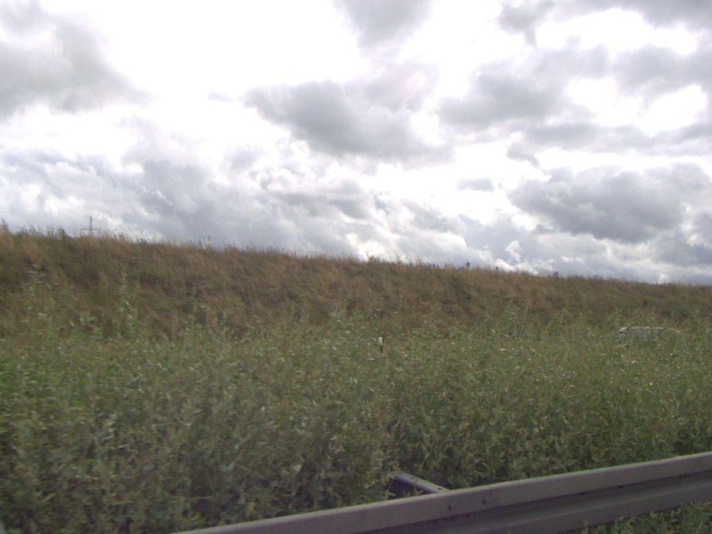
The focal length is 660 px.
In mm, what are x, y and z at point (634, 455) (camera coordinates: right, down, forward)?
(1573, 1048, 4027)

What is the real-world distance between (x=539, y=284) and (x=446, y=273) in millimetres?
7569

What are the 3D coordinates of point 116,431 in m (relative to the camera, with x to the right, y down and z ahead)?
(-0.97, 0.64, 2.52)

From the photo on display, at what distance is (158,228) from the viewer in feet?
96.6

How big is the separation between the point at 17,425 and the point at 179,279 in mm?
24908

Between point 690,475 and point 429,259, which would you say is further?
point 429,259

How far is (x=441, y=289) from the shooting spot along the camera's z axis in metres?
36.7

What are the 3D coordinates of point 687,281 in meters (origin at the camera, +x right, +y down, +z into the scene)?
(26.38, 1.32, 58.84)

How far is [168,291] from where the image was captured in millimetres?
25652

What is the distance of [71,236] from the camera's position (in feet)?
85.7

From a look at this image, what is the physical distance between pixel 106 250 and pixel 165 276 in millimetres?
2774

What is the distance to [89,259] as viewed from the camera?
24572 millimetres

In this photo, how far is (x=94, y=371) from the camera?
2.72 m

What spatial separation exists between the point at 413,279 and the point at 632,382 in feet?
105

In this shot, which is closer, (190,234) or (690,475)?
(690,475)

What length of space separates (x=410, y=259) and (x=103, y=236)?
18.0m

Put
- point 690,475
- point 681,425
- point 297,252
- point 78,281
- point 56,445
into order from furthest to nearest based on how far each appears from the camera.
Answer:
point 297,252 > point 78,281 > point 681,425 > point 690,475 > point 56,445

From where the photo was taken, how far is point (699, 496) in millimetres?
4311

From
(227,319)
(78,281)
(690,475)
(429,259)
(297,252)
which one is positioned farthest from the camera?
(429,259)

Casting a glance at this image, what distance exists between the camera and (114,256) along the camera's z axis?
2588 cm

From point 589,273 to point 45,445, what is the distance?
49422 millimetres

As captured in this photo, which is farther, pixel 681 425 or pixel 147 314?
pixel 147 314

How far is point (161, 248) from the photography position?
2834 cm
